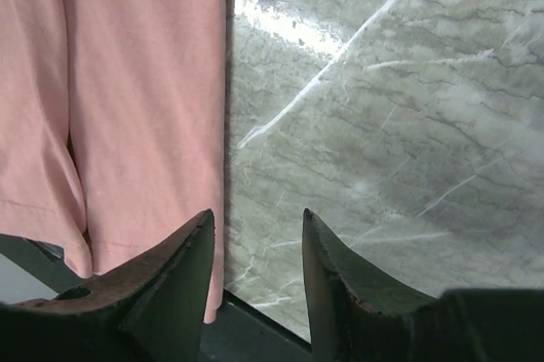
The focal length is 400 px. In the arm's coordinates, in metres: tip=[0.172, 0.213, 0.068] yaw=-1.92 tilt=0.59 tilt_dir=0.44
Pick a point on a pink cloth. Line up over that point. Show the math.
Pink cloth: at (81, 35)
Where the gripper would land: (312, 161)
Offset right in the image: about -0.133 m
Offset up in the image: about 0.052 m
Image right, in the arm's axes = (cos(yaw), sin(yaw)) = (cos(-1.92), sin(-1.92)) = (-0.342, -0.940)
Image up, in the arm's axes = (-sin(yaw), cos(yaw)) = (0.940, -0.342)
Move = offset right * image right + offset up * image up = -0.133 * (-0.342, -0.940) + 0.052 * (0.940, -0.342) = (0.094, 0.107) m
Goal = tip + move = (0.172, 0.213) + (0.094, 0.107) = (0.266, 0.320) m
Length of the move = sqrt(0.094^2 + 0.107^2) = 0.142 m
Lined up before moving (within 0.02 m)? 0.142 >= 0.02, so no
